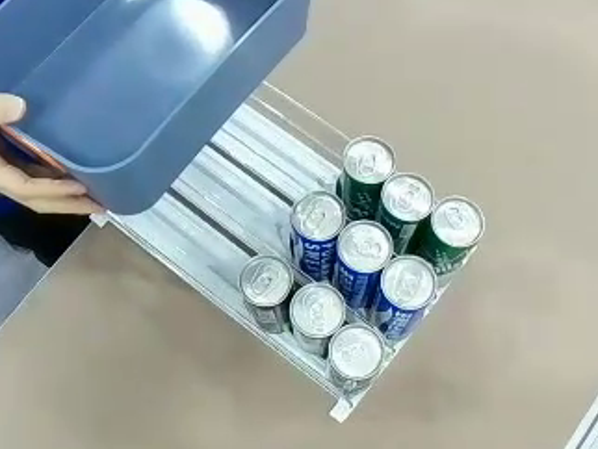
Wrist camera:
The spot at pixel [225, 180] is at a depth of 0.789 metres.
The spot at pixel [465, 147] sits 0.808 metres from the camera.
The Euclidean distance from the spot at pixel [532, 266] to the spot at pixel [513, 54] measures 0.298 metres.
Straight-line distance, the spot at pixel [350, 184] to the spot at pixel [465, 147]: 0.226 metres.
Comparing how far the spot at pixel [513, 54] and the spot at pixel [350, 184] are from the camera, the farther is the spot at pixel [513, 54].
Of the pair the spot at pixel [168, 36] and the spot at pixel [532, 266], the one farther out is the spot at pixel [532, 266].
From the viewpoint of this photo, the spot at pixel [567, 271] is 0.752 metres away.
